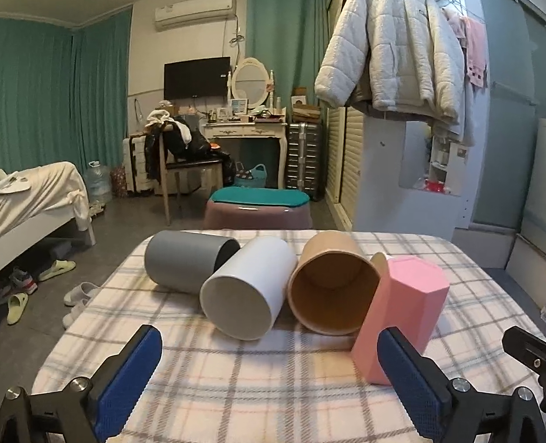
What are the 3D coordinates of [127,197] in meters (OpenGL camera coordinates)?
(-1.572, 0.296, -2.604)

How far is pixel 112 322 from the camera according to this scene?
0.238 metres

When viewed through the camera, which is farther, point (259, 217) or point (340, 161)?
point (340, 161)

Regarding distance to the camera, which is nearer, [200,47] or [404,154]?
[404,154]

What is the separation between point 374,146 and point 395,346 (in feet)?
3.956

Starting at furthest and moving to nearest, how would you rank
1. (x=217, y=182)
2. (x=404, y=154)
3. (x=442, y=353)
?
1. (x=217, y=182)
2. (x=404, y=154)
3. (x=442, y=353)

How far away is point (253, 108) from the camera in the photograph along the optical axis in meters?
2.470

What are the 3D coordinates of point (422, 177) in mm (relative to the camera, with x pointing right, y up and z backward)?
(832, 269, -1323)

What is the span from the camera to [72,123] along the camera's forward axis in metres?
2.667

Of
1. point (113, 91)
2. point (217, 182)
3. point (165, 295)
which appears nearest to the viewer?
point (165, 295)

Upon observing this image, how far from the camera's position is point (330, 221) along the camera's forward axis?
199.8 centimetres

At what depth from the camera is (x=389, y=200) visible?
1234 millimetres

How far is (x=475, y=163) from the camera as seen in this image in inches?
44.86

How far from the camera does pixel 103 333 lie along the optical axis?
22.0 centimetres

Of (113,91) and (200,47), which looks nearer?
(200,47)

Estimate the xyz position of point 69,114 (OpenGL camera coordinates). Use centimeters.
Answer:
(-266.9, 152.3, -259.3)

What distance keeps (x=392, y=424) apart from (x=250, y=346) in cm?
14.4

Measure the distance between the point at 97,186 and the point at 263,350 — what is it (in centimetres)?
283.6

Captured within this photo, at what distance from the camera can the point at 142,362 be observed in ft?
0.266

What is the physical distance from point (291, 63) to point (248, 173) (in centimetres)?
129.5

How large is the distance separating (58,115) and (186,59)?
5.919 ft

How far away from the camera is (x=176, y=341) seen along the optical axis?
0.733 feet

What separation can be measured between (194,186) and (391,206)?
2004mm
